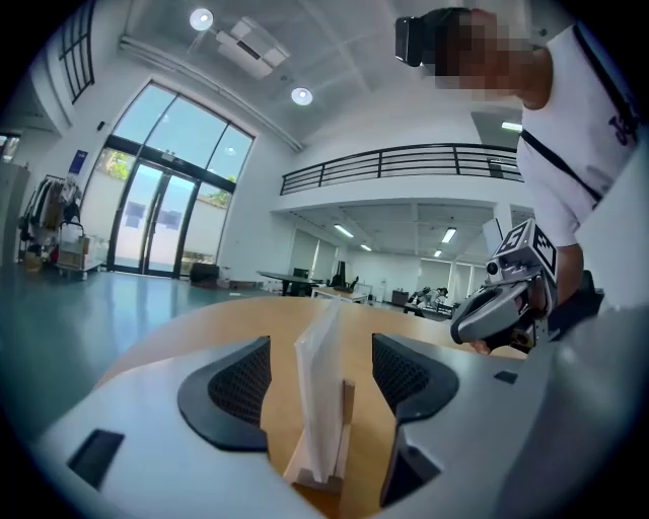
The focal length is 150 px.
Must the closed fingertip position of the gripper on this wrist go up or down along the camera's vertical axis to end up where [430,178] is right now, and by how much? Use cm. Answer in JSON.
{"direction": "up", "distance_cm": 140.0}

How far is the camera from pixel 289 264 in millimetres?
4948

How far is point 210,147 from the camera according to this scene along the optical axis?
8.347 ft

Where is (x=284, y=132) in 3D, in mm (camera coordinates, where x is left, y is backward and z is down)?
(1037, -3368, -3652)

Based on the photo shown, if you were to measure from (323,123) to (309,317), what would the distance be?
200.29 inches

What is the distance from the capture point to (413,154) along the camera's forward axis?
7.186 feet

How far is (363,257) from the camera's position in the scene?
21.152 ft

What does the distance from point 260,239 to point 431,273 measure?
6175 millimetres

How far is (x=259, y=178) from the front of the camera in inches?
139.63

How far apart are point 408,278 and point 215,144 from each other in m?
7.283

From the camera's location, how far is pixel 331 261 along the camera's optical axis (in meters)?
6.944

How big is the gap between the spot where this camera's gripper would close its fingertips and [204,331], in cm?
29.0

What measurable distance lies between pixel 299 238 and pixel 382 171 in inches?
133.58

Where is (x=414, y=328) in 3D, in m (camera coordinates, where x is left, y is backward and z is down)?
(-0.332, -0.484, 0.231)

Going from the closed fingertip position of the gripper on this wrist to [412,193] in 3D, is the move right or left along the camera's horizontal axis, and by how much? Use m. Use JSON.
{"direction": "right", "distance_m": 1.396}

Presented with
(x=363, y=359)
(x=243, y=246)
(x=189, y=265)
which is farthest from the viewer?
(x=243, y=246)

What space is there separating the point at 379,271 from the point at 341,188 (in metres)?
4.160

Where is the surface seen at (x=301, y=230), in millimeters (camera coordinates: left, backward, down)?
(707, -5144, -1185)

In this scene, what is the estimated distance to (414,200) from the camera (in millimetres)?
2120

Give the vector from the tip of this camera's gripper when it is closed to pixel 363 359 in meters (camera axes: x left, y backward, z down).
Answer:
(-0.078, -0.177, 0.144)

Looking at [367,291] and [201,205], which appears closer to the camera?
[201,205]

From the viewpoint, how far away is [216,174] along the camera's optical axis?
2.850 metres

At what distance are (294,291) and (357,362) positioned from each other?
4.681 m

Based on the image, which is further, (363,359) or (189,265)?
(189,265)

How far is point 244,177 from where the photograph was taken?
3280 mm

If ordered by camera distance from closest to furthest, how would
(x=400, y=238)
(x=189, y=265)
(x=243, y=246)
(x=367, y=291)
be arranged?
1. (x=189, y=265)
2. (x=243, y=246)
3. (x=400, y=238)
4. (x=367, y=291)
